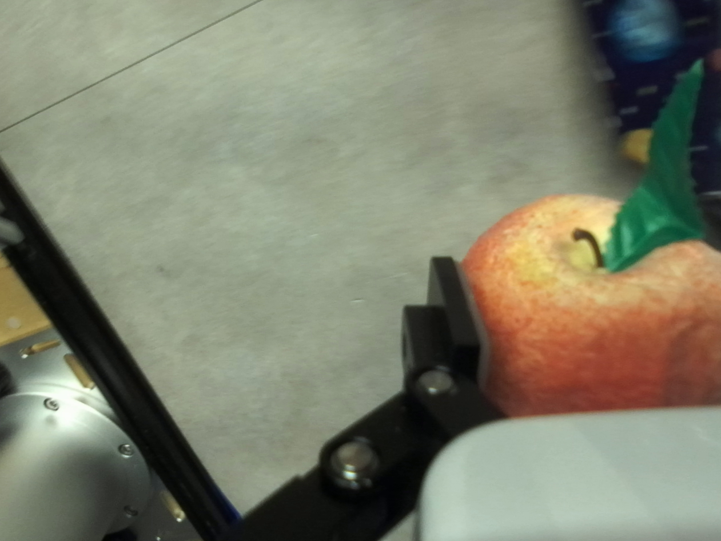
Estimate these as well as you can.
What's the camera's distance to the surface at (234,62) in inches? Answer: about 11.6 inches
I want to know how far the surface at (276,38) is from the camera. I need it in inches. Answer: about 11.4 inches
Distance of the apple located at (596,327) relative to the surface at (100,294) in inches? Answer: about 12.1 inches
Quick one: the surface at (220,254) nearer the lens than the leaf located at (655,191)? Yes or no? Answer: no
